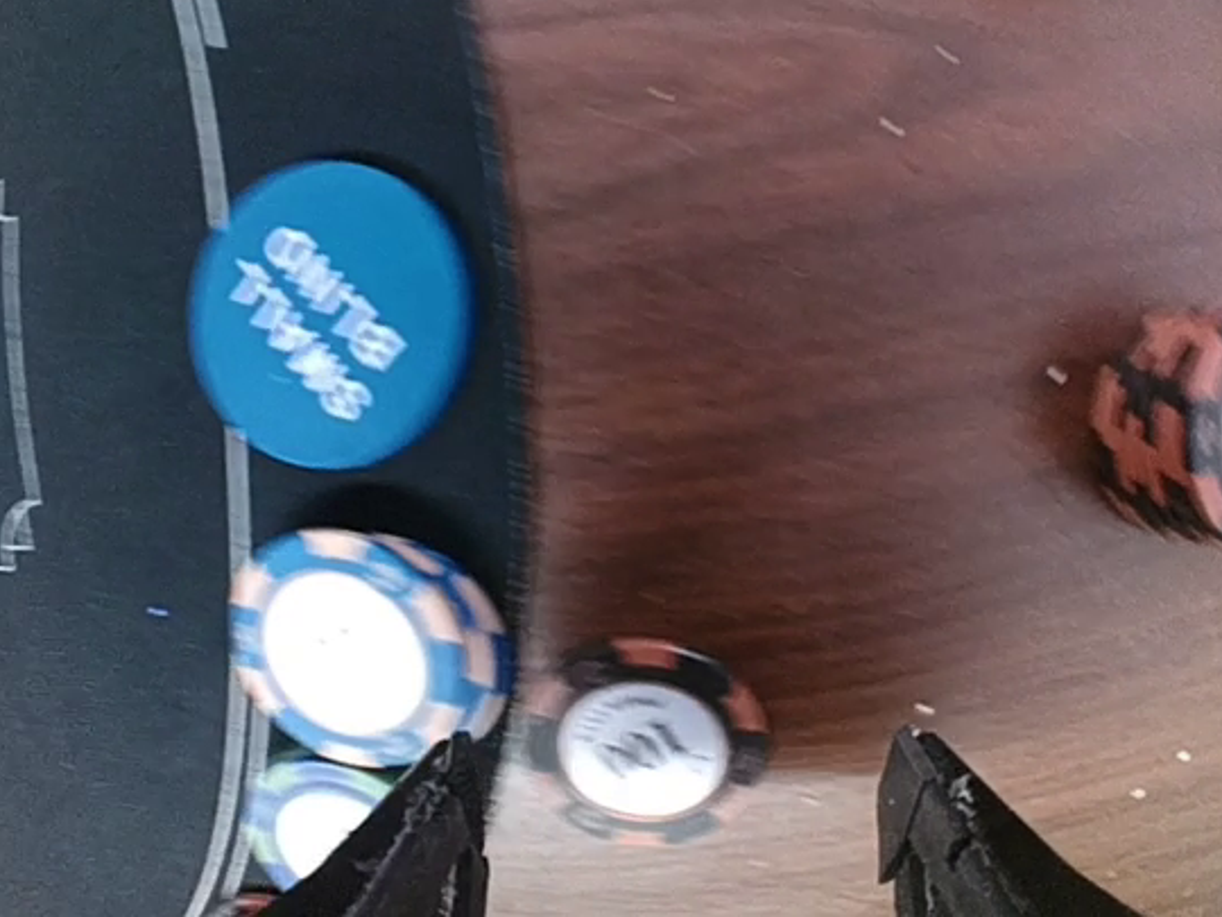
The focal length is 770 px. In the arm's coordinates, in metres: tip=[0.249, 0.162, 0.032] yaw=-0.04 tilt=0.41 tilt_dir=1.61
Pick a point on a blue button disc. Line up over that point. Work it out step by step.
Blue button disc: pixel (331, 293)
Going straight down, the gripper lands at: (693, 707)
Offset right in the image ~ -0.055 m
Offset up in the image ~ 0.066 m
Image right, in the arm's axes = (cos(yaw), sin(yaw)) = (cos(-0.04), sin(-0.04)) = (0.999, -0.040)
Image up, in the arm's axes = (-sin(yaw), cos(yaw)) = (0.040, 0.999)
Move = offset right * image right + offset up * image up = -0.055 * (0.999, -0.040) + 0.066 * (0.040, 0.999) = (-0.052, 0.068) m
New position = tip + move = (0.249, 0.162) + (-0.052, 0.068) = (0.197, 0.230) m
Distance to move = sqrt((-0.052)**2 + 0.068**2) = 0.086 m
Lined up before the move (within 0.02 m)? 0.086 >= 0.02, so no
